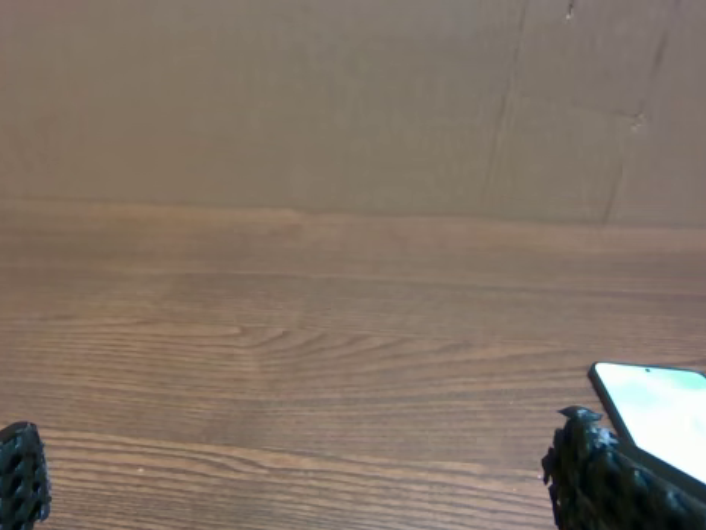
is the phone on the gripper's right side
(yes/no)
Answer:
yes
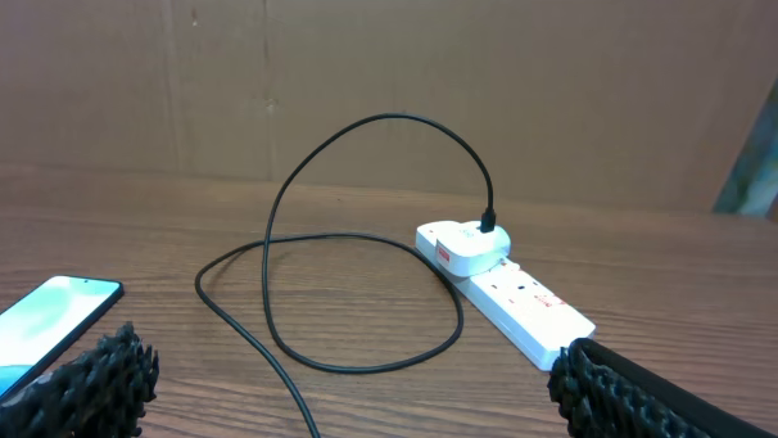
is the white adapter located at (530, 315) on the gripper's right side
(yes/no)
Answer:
yes
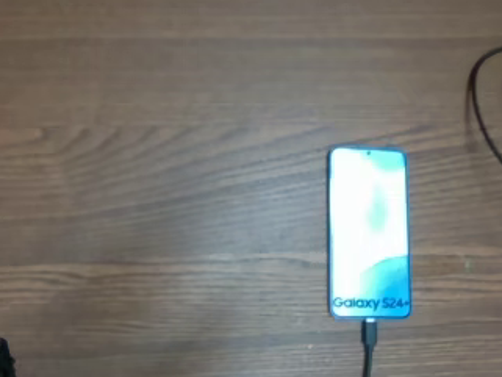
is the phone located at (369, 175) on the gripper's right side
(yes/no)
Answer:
yes
